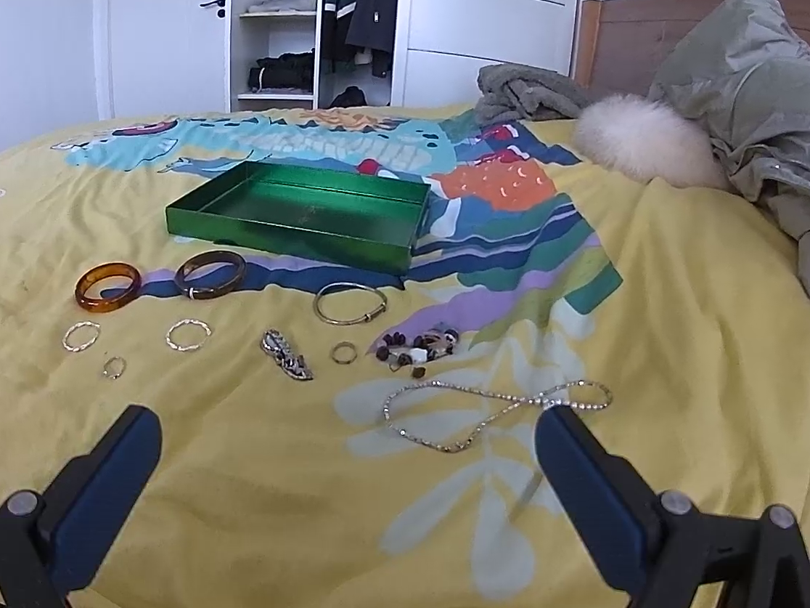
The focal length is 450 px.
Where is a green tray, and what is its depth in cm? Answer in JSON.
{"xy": [353, 220], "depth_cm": 58.2}
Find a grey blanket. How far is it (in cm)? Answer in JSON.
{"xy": [514, 92], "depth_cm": 94.1}
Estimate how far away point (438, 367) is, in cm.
33.7
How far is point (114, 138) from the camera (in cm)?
102.5
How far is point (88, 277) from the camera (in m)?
0.43
